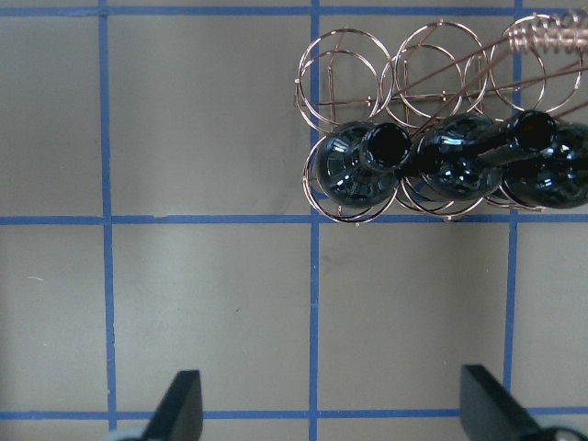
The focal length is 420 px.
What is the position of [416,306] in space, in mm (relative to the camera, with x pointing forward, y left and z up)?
(513, -141, -107)

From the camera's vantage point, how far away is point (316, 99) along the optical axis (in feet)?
1.619

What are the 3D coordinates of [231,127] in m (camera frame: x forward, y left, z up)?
(0.495, 0.080, 0.106)

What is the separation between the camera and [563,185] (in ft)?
1.092

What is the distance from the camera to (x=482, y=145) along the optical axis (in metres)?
0.296

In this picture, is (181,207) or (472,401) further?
(181,207)

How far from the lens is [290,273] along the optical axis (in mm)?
508

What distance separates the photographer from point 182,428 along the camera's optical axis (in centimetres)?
12.0

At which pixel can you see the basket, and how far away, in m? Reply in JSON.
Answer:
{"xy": [344, 63], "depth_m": 0.492}

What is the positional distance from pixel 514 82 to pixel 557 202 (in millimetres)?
215

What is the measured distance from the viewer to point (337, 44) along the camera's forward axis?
1.603 ft

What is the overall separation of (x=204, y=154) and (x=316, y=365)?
28.6 centimetres

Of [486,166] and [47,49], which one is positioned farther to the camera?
[47,49]

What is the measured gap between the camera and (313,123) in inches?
19.48

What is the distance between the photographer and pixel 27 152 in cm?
49.3

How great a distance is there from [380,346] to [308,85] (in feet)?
1.060

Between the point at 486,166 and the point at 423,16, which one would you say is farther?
the point at 423,16

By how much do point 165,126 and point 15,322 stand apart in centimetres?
29.7
